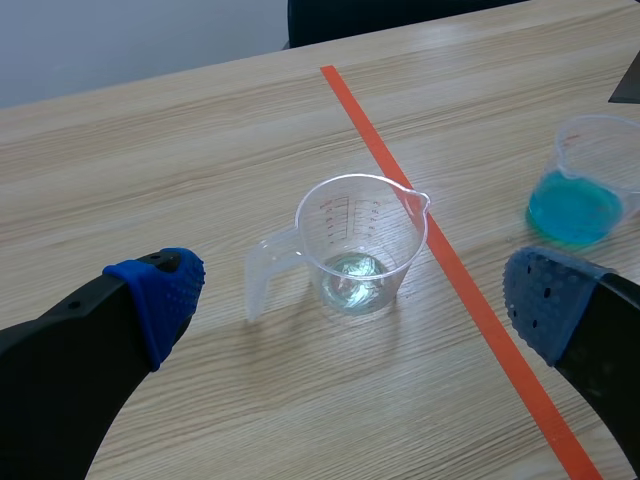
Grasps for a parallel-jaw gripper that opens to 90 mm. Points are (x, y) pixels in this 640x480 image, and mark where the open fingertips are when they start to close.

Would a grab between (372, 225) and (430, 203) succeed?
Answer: Yes

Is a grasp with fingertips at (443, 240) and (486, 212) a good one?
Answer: No

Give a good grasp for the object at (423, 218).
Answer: [[361, 270], [387, 316]]

